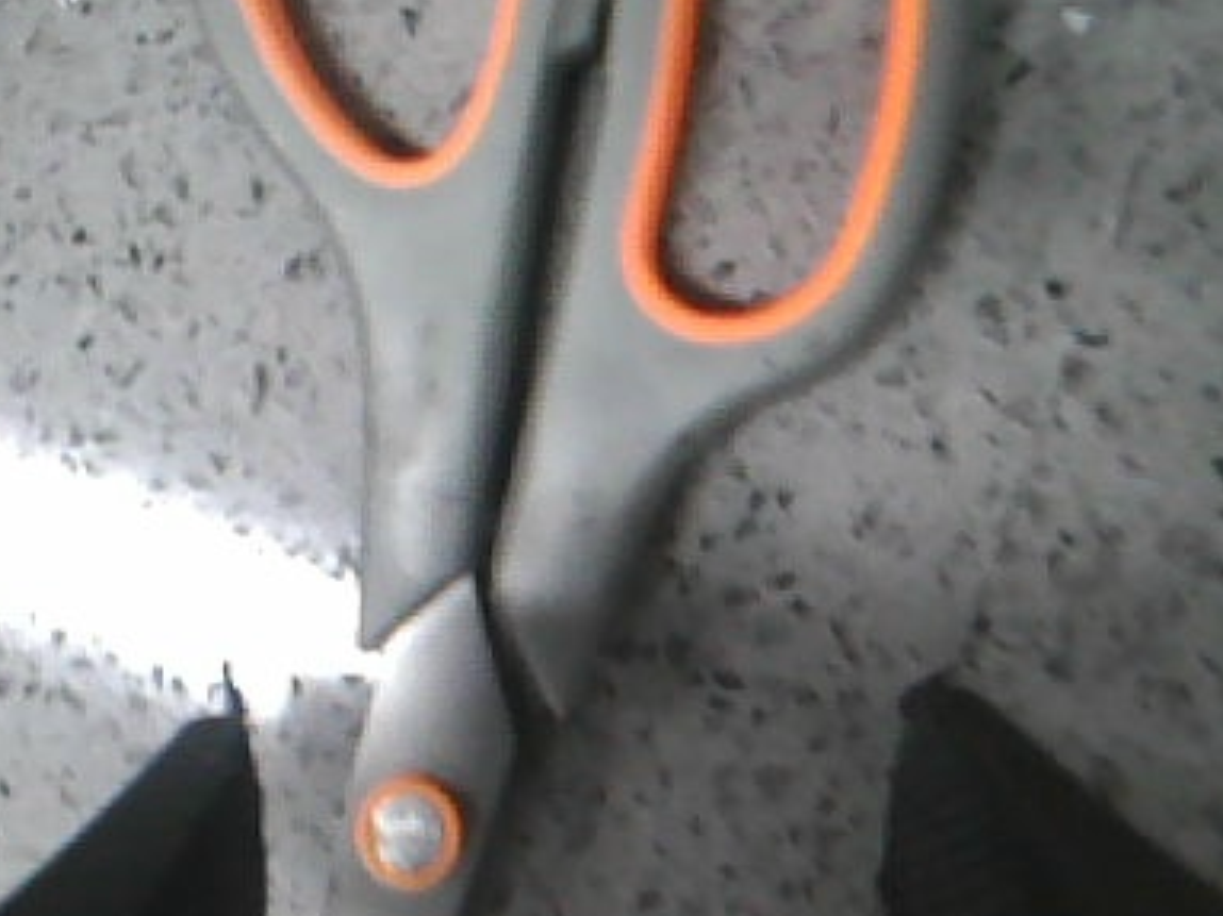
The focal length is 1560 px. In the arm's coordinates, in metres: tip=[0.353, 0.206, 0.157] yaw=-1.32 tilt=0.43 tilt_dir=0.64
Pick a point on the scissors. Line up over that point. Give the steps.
Scissors: pixel (547, 371)
Going straight down, the gripper lands at: (662, 720)
Gap right in the image: about -0.009 m
Gap up in the image: about 0.035 m
Image right, in the arm's axes = (cos(yaw), sin(yaw)) = (cos(-1.32), sin(-1.32)) = (0.248, -0.969)
Image up, in the arm's axes = (-sin(yaw), cos(yaw)) = (0.969, 0.248)
Move = gap right * image right + gap up * image up = -0.009 * (0.248, -0.969) + 0.035 * (0.969, 0.248) = (0.032, 0.017) m
Target = tip + move = (0.353, 0.206) + (0.032, 0.017) = (0.385, 0.223) m
Distance to move = sqrt(0.032^2 + 0.017^2) = 0.036 m
Lined up before moving (within 0.02 m)? 0.036 >= 0.02, so no
